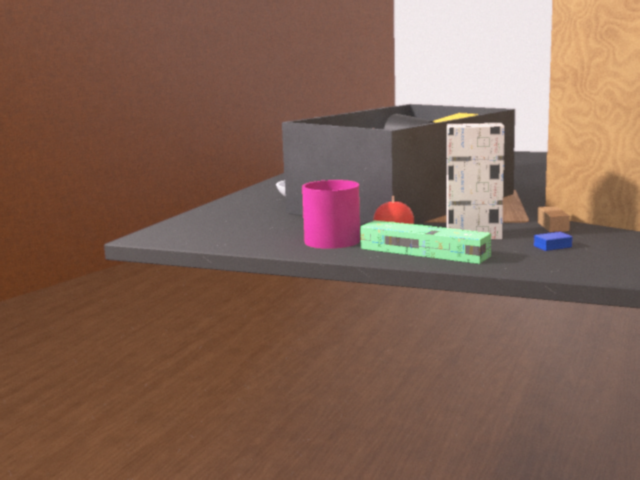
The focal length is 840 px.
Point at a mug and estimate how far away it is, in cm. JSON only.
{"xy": [331, 214], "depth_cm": 131.3}
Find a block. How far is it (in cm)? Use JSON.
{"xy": [553, 241], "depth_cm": 126.7}
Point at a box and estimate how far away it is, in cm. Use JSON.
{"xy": [553, 219], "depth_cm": 137.1}
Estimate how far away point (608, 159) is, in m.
1.376
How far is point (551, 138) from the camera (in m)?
1.443
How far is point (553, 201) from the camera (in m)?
1.465
